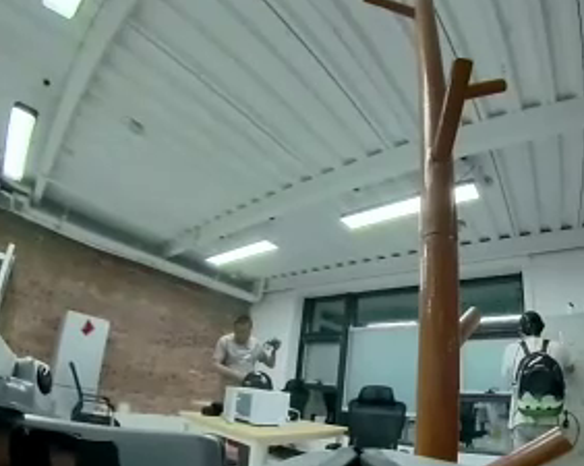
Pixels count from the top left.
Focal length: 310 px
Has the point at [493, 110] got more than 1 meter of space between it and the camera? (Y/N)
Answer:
Y
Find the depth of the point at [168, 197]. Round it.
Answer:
3.7 meters
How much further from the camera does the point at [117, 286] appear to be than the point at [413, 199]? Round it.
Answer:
1.9 meters
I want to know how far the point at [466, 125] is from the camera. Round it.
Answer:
2.0 meters
